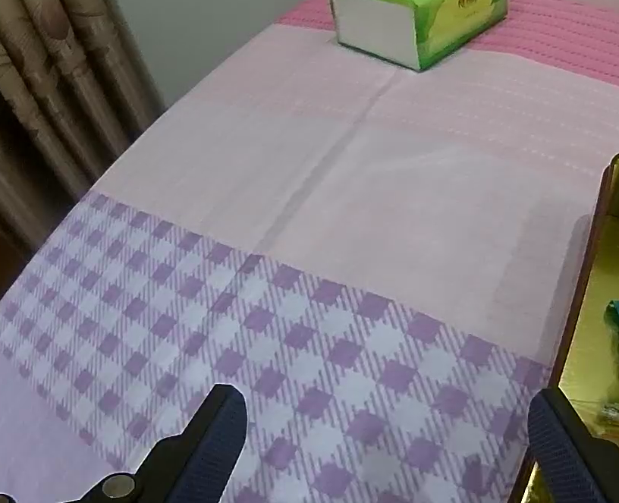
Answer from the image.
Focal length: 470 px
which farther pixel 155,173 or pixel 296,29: Pixel 296,29
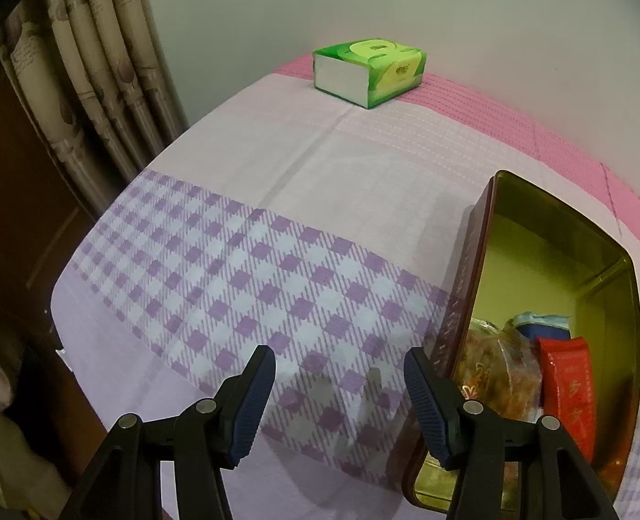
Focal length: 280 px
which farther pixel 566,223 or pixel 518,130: Pixel 518,130
